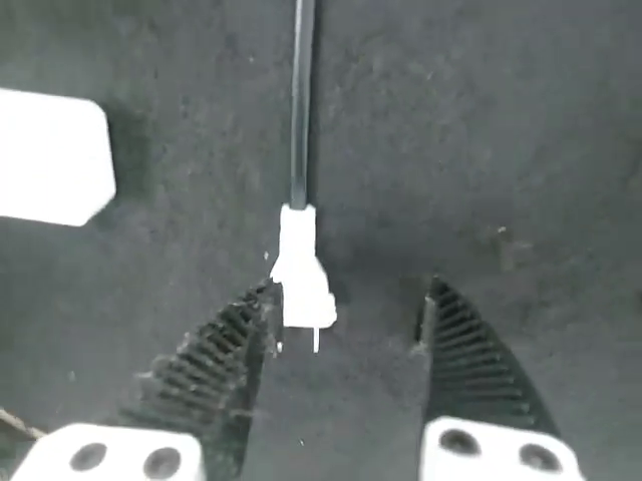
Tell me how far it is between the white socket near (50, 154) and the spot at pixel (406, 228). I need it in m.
around 0.108 m
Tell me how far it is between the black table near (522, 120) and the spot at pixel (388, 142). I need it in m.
around 0.036 m
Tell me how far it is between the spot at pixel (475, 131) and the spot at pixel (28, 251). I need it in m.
around 0.149 m
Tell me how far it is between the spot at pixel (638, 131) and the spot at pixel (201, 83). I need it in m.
around 0.120 m
